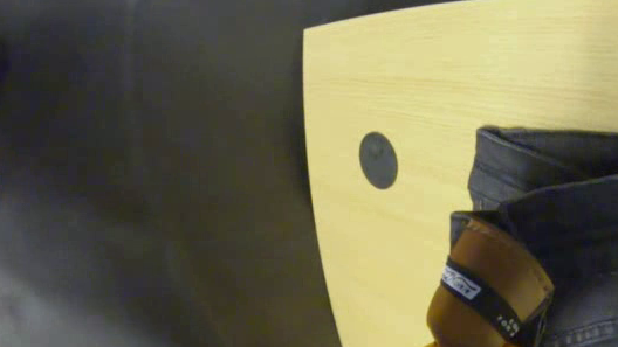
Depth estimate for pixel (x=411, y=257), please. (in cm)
That's 33.4 centimeters.
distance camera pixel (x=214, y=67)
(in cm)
It's 37.1 centimeters away.
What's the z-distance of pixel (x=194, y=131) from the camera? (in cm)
Estimated at 37.7 centimeters.
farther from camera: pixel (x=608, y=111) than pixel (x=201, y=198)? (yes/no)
No.
